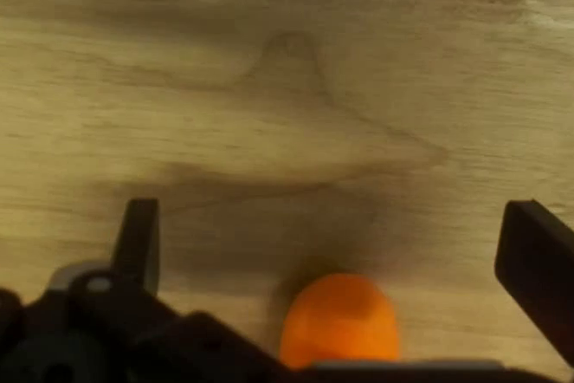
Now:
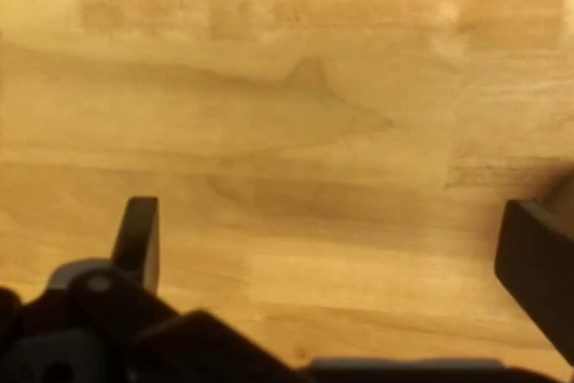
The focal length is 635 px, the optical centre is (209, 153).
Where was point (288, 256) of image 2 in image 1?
hidden
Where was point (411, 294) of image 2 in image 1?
out of view
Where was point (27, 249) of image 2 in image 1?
out of view
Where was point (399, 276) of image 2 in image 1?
out of view
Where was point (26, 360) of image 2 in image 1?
on the gripper
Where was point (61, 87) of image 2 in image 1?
out of view
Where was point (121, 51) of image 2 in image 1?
out of view
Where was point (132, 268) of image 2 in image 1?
on the gripper
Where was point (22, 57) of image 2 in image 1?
out of view
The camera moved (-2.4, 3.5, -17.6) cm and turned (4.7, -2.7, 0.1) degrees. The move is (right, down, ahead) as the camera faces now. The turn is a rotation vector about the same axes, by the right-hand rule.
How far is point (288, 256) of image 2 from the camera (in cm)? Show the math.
In image 1: hidden, so can't triangulate
Depth ≈ 39.0 cm
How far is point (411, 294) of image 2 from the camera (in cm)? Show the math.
In image 1: out of view, so can't triangulate
Depth ≈ 38.8 cm
